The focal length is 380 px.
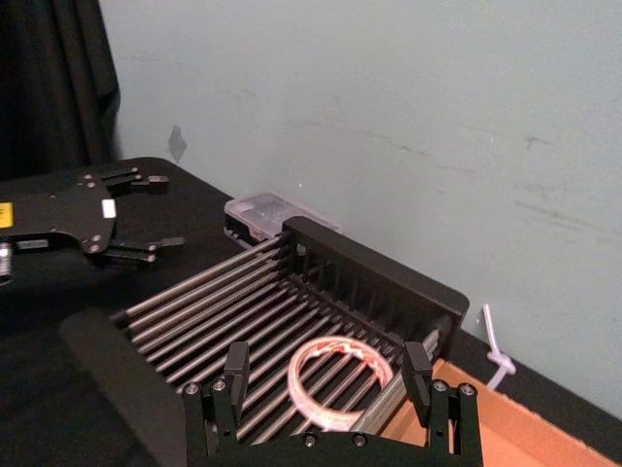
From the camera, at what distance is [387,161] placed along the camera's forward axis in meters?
0.45

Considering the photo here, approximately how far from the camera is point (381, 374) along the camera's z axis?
34.7 centimetres

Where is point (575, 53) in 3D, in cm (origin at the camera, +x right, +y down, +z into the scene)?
(20.8, -14.7, 30.1)

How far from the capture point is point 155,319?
33.2cm

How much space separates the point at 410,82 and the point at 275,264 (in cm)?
24.5

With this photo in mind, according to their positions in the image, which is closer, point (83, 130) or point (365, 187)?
point (365, 187)

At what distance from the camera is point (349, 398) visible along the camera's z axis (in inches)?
13.34

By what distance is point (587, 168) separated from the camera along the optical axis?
1.042 ft

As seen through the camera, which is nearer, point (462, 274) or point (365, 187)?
point (462, 274)

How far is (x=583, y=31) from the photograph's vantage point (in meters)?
0.29

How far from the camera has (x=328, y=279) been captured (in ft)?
1.51

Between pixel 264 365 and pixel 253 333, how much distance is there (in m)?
0.05

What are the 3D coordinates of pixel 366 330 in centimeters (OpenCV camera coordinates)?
(5.6, 9.6, 40.3)

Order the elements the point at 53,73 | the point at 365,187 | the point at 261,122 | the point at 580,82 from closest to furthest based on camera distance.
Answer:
the point at 580,82
the point at 365,187
the point at 261,122
the point at 53,73

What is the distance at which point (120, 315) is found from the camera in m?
0.30

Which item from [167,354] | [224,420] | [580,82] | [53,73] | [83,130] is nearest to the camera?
[224,420]

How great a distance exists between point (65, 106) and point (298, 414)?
0.88 meters

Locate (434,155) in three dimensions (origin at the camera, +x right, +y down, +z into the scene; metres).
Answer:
(0.129, -0.089, 0.406)

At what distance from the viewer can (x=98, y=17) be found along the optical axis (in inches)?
32.47

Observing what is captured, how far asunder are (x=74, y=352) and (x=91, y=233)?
98 mm

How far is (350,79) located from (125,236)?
0.37 metres

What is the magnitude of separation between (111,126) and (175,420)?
964mm

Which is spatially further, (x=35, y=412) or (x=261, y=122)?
(x=261, y=122)
